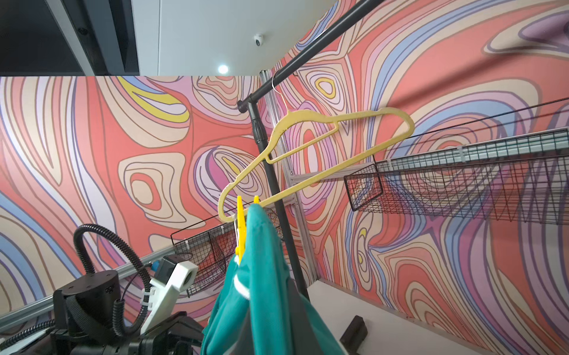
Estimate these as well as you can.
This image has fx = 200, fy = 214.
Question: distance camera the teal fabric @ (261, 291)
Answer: 7.1 cm

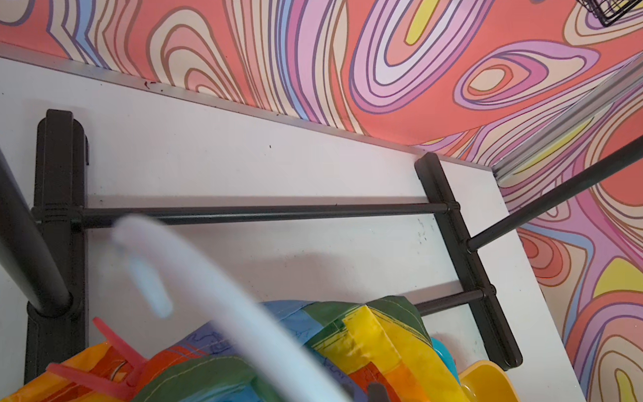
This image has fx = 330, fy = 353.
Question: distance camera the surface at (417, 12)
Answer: 48.7 cm

